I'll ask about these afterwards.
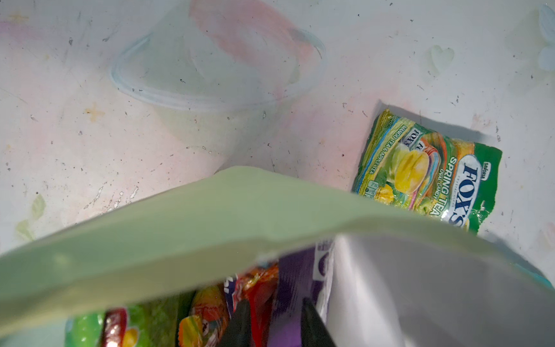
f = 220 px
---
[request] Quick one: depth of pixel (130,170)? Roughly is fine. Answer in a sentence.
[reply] Pixel (130,170) sits about 280 millimeters away.
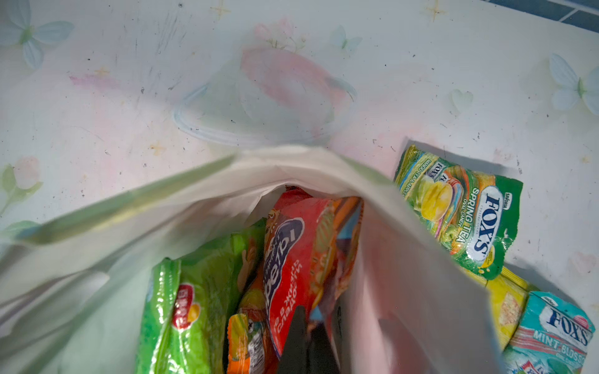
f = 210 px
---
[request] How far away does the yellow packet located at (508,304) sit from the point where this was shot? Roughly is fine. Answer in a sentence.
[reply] I'd estimate 285 millimeters.
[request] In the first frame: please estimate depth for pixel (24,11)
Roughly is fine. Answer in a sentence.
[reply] I'd say 272 millimeters.
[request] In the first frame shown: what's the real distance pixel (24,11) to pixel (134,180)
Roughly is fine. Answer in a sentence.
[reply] I get 238 millimeters.
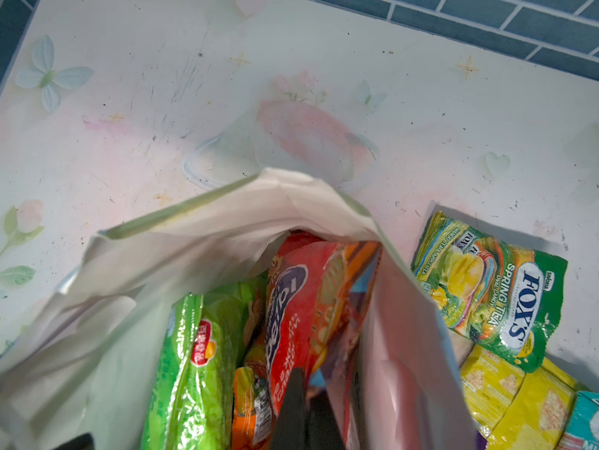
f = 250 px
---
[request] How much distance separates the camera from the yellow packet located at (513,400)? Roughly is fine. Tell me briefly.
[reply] Around 282 millimeters.
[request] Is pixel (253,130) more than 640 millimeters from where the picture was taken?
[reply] No.
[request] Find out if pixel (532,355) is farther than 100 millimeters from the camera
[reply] Yes.
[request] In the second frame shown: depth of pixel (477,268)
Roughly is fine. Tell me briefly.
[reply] Somewhere near 284 millimeters.
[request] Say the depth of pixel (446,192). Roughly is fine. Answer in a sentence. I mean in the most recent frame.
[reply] It's roughly 348 millimeters from the lens.
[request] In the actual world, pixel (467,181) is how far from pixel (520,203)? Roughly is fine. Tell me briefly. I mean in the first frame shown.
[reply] 123 millimeters or so.
